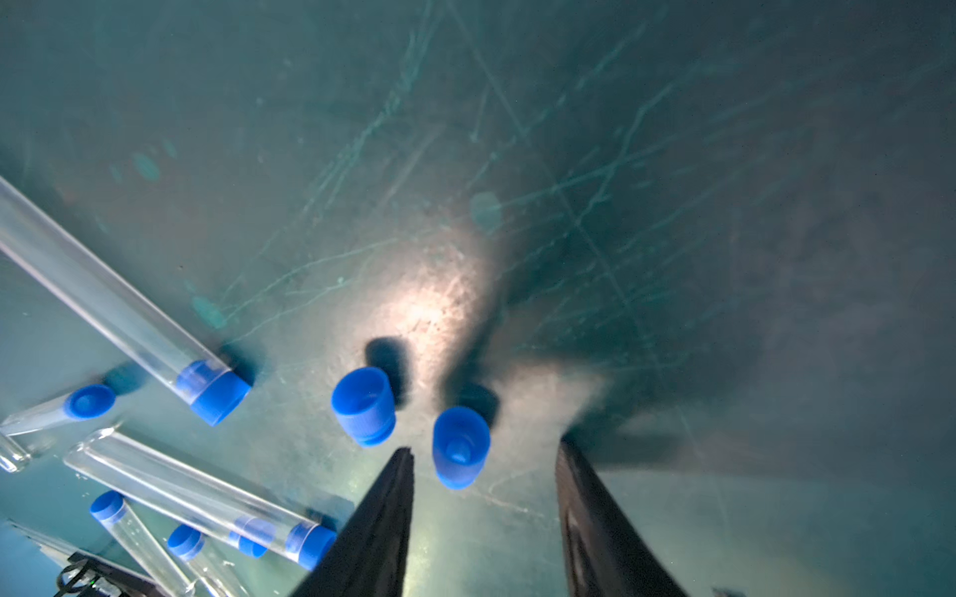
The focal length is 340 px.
Can you estimate how wide the small cup-shaped loose plug actually is? (in millimetres) 15 mm
